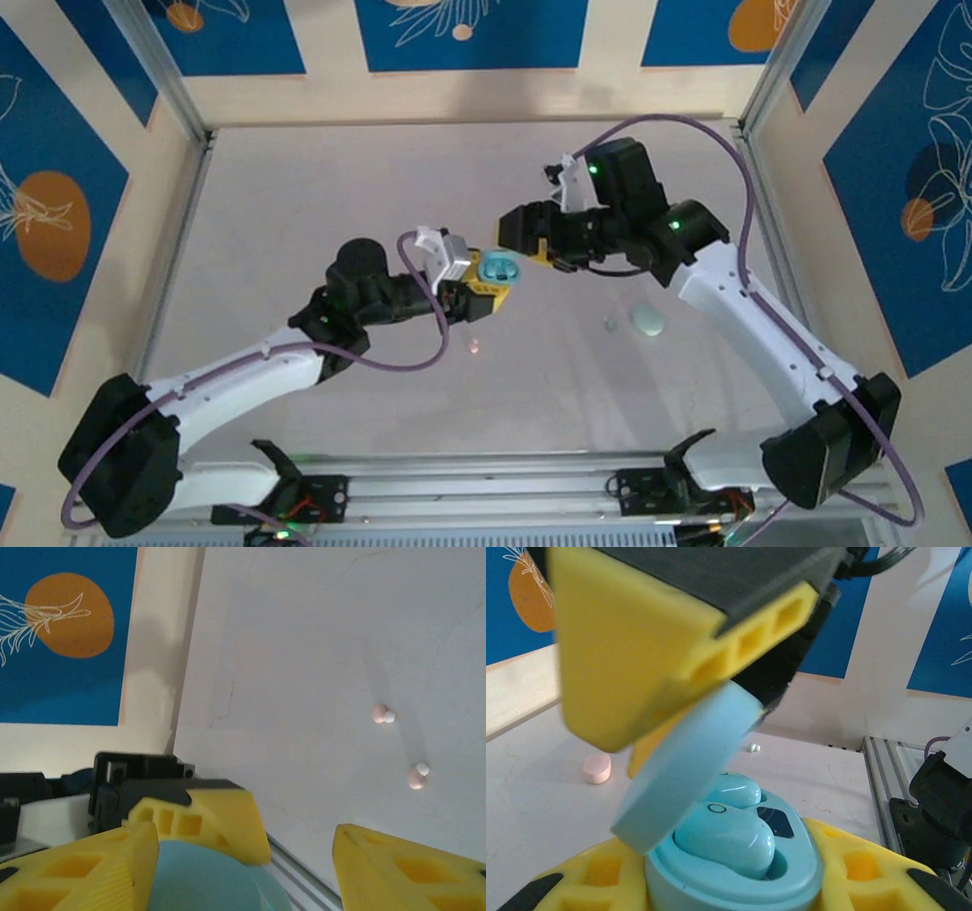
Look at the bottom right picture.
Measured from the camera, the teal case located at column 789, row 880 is 5.5 cm away.
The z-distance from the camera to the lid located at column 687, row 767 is 5.2 cm.
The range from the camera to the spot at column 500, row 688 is 59.2 cm.
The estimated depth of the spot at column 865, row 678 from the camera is 61.9 cm.
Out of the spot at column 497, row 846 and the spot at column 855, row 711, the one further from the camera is the spot at column 855, row 711.
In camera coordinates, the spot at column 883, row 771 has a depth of 56.7 cm.
